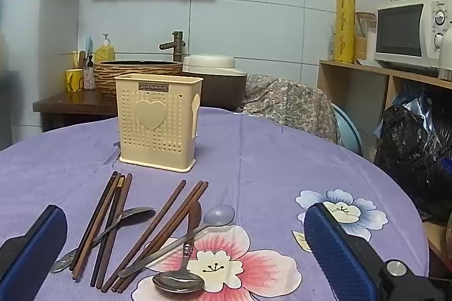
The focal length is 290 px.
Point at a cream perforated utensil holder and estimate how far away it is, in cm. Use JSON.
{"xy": [156, 105], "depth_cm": 47.4}
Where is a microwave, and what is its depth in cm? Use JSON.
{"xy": [412, 28], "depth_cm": 74.8}
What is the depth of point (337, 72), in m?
1.394
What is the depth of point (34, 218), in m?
0.323
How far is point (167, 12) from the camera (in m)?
1.394
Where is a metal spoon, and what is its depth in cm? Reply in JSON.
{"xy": [143, 211], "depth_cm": 35.3}
